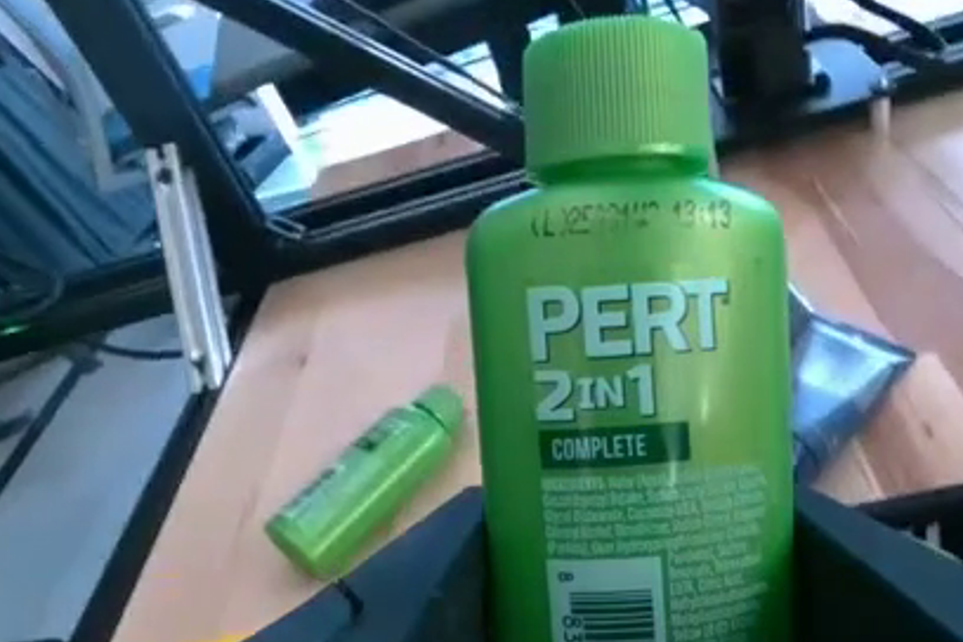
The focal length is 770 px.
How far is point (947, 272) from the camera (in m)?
0.34
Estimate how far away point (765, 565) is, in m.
0.08
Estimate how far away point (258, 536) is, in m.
0.34
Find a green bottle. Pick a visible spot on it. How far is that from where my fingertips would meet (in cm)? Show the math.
Where the fingertips would meet: at (646, 512), depth: about 10.9 cm
Green bottle: at (629, 270), depth: about 7.6 cm
Ahead = object depth - fingertip depth = 7.6 - 10.9 = -3.3 cm
Right of the fingertips: about -0.5 cm
Down from the fingertips: about -3.0 cm
Distance = sqrt(ahead^2 + right^2 + down^2) = sqrt((-3.3)^2 + (-0.5)^2 + (-3.0)^2) = 4.5 cm
